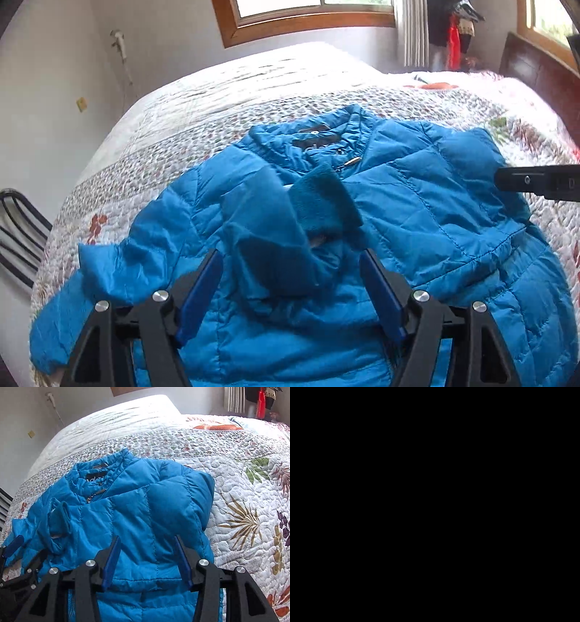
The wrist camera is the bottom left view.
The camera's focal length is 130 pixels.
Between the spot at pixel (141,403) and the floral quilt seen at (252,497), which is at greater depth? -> the spot at pixel (141,403)
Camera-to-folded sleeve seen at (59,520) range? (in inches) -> 8.0 inches
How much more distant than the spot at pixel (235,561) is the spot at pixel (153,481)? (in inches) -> 3.6 inches
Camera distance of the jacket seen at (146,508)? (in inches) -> 7.6 inches
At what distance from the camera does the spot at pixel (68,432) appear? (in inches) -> 27.7 inches
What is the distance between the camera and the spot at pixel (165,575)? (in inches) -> 5.7 inches
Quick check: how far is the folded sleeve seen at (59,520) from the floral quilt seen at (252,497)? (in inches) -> 14.8 inches
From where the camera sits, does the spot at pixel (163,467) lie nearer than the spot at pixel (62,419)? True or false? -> true
